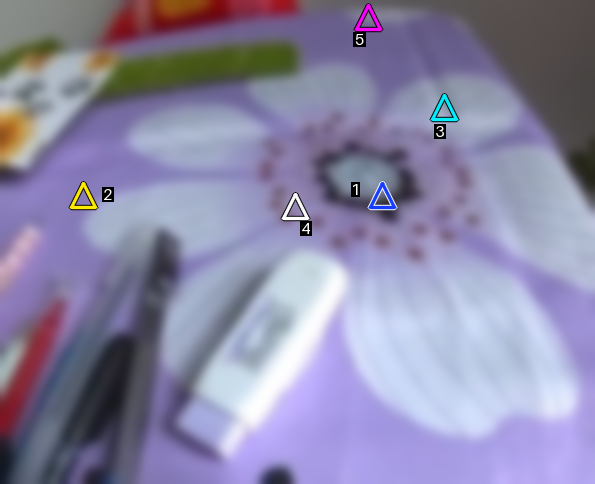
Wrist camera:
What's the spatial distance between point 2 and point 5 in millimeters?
Roughly 257 mm.
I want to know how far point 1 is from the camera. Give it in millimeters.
Roughly 235 mm.
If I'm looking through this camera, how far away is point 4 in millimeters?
Roughly 234 mm.
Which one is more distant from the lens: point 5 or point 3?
Point 5.
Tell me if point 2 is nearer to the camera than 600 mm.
Yes.
